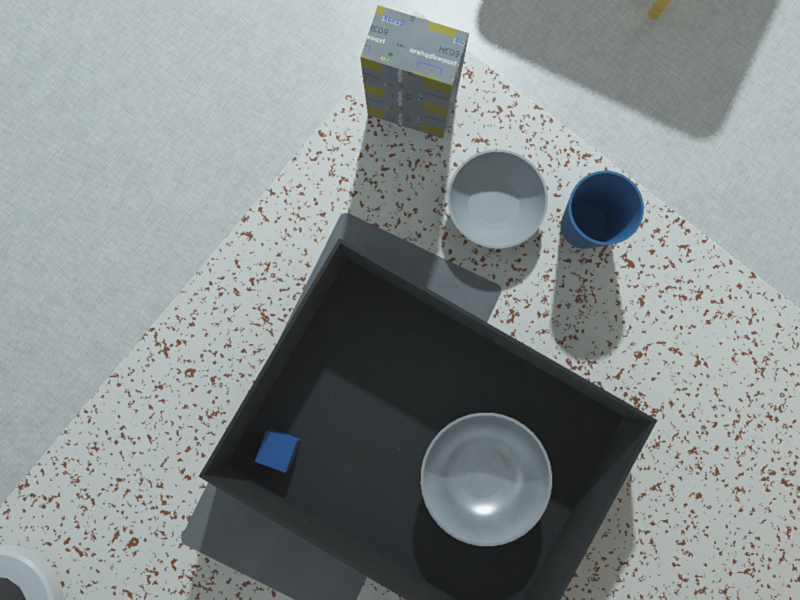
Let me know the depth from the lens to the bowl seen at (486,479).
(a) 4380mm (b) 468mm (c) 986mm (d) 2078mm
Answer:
c
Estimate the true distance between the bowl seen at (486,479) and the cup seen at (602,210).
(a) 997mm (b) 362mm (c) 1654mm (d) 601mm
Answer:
b
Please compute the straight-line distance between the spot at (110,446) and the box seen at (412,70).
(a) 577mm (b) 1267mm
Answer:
a
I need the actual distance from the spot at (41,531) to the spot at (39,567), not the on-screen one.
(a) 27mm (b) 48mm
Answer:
b
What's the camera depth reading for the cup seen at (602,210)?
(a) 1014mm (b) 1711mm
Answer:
a
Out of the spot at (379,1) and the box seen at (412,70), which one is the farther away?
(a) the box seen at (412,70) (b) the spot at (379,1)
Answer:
b
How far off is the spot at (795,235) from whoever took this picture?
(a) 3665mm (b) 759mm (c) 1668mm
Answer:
c
